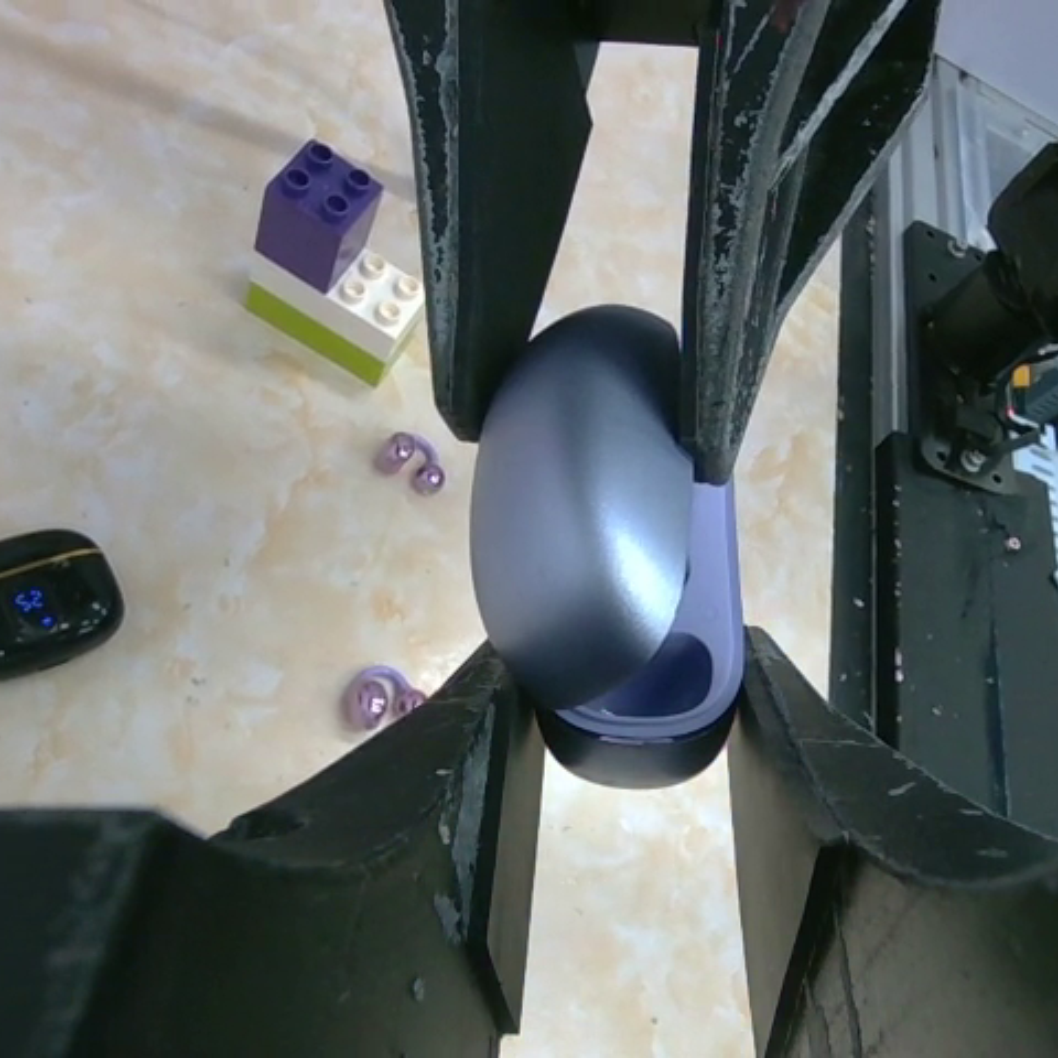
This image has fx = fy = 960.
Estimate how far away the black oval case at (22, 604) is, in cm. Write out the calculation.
Physical span ≈ 4.5 cm
Edge pixels: (1, 540), (44, 669)
Span in pixels = √((44 - 1)² + (669 - 540)²) = 136 px
Depth = focal length × physical span / span in pixels = 960 × 4.5 / 136 = 31.8 cm
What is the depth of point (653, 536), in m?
0.11
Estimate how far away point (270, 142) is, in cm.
44.5
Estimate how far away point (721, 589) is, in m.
0.12
